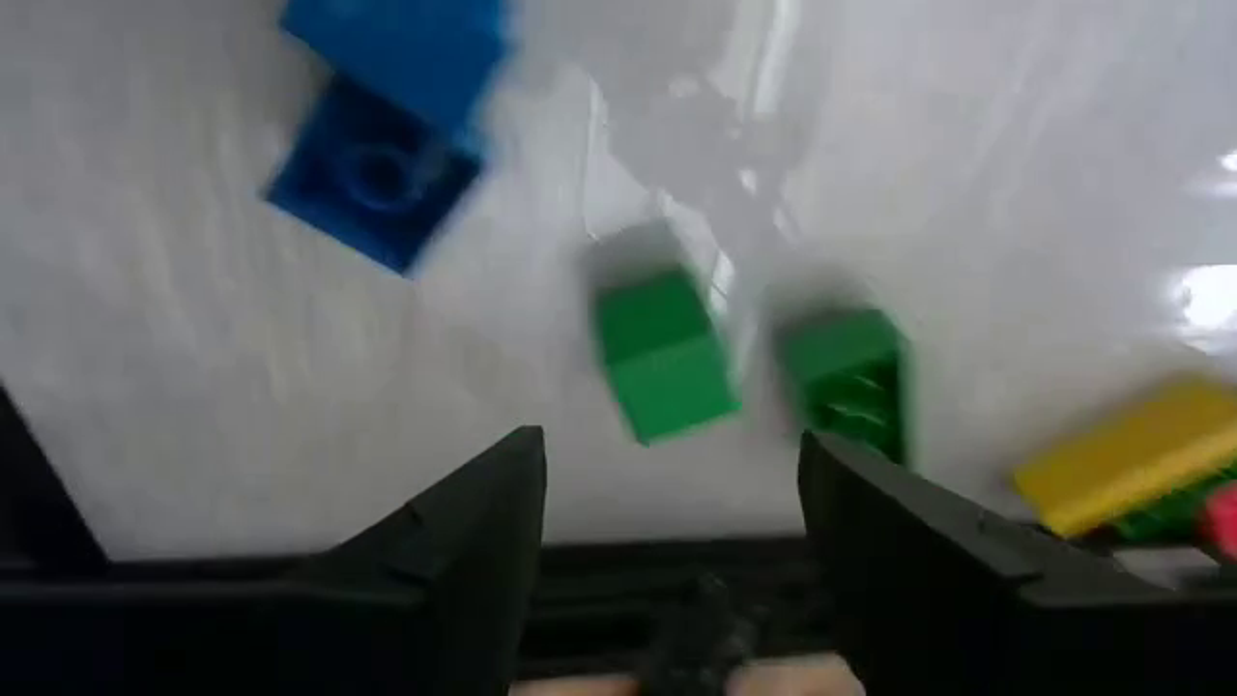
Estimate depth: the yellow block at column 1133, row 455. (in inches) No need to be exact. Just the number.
9

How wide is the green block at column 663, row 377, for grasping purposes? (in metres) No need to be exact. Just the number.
0.03

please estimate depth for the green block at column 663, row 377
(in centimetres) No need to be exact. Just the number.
15

